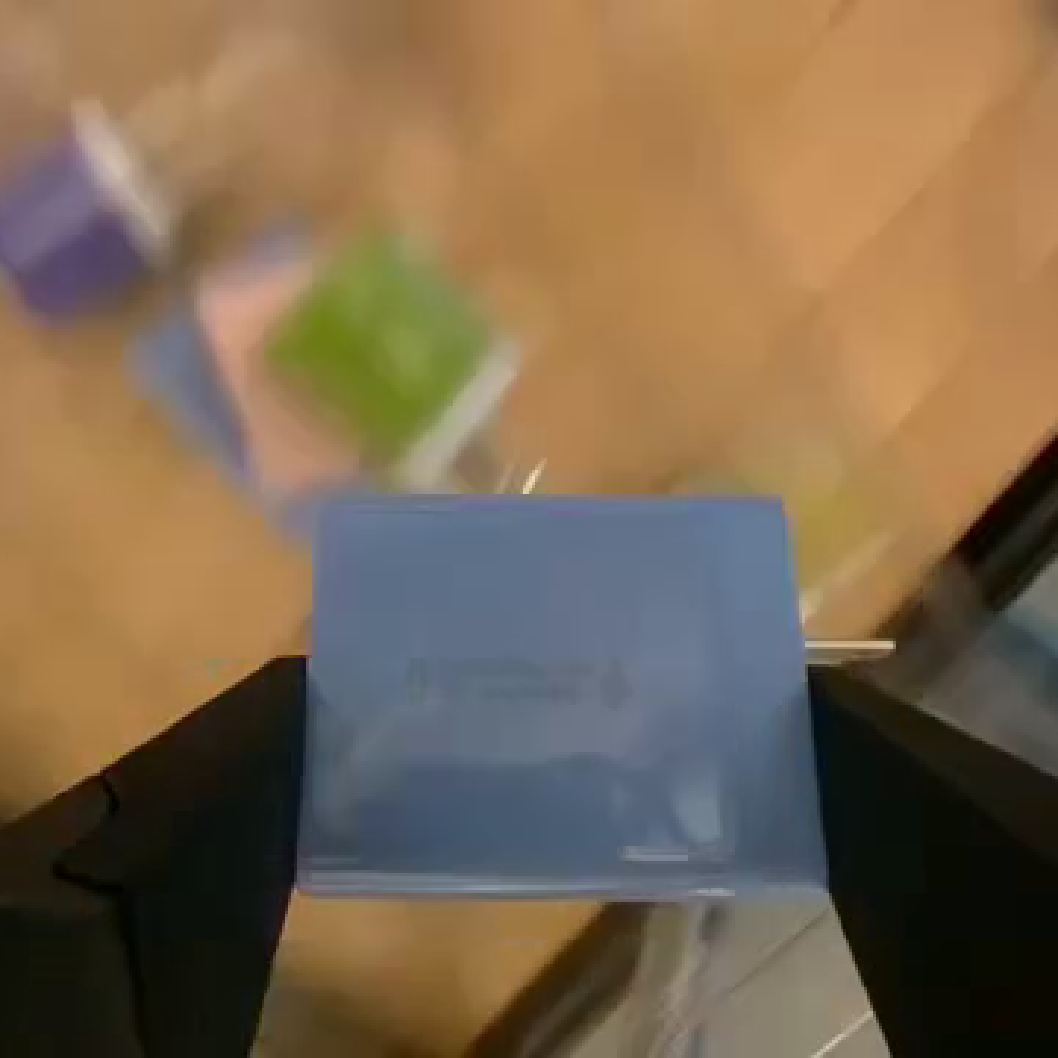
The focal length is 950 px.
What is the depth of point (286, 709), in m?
0.092
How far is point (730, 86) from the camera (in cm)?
23.8
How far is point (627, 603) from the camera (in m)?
0.105
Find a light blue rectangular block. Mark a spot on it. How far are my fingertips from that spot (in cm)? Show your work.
Where the fingertips would meet: at (549, 704), depth ≈ 11.0 cm
Light blue rectangular block: at (559, 709), depth ≈ 10.1 cm
Forward = object depth − fingertip depth = 10.1 − 11.0 = -0.9 cm
Right of the fingertips ≈ 0.0 cm
Down from the fingertips ≈ -0.1 cm
Total distance = √(forward² + right² + down²) = √((-0.9)² + 0.0² + (-0.1)²) = 0.9 cm
